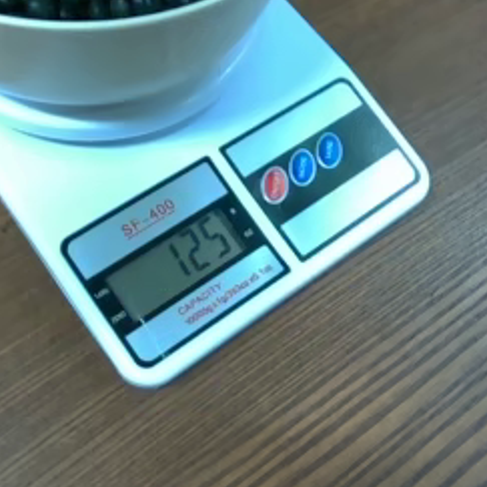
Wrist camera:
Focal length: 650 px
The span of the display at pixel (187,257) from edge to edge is 21 mm.
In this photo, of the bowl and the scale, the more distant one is the scale.
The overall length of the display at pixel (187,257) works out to 51 mm.
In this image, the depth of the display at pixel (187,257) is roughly 241 mm.
